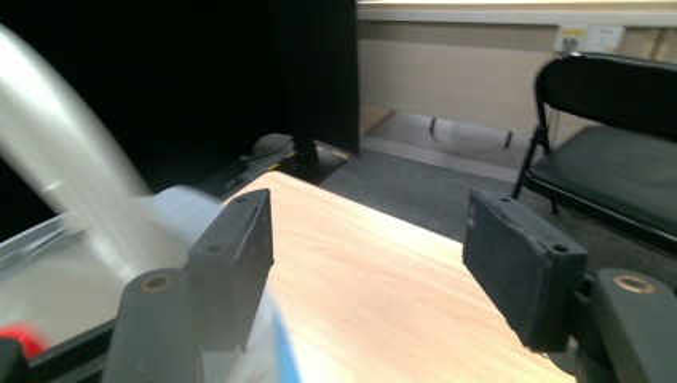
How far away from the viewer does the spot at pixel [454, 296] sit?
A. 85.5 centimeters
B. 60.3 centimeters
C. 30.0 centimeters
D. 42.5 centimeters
D
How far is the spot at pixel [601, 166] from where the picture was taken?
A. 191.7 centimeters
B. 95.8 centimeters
B
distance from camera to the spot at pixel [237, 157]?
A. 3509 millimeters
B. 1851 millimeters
B
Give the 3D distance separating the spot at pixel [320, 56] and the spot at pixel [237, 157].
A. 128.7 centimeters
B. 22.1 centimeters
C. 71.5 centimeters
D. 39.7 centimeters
C
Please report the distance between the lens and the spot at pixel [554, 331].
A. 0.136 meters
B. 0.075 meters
B
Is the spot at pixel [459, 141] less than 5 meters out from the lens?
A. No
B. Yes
B
